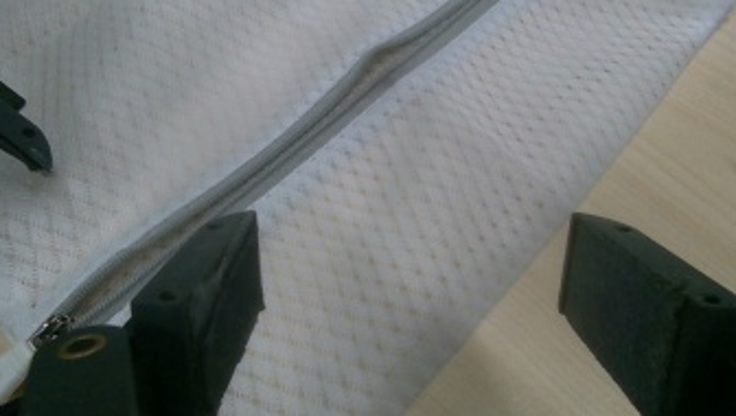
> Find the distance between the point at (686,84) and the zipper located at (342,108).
About 145 mm apart.
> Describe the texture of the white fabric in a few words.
Mesh with a diamond pattern
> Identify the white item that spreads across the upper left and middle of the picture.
It is a white mesh fabric item, possibly a laundry bag.
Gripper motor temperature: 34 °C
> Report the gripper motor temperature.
The gripper motor temperature is 34 °C.
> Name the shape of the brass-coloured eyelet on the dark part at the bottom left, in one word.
Round
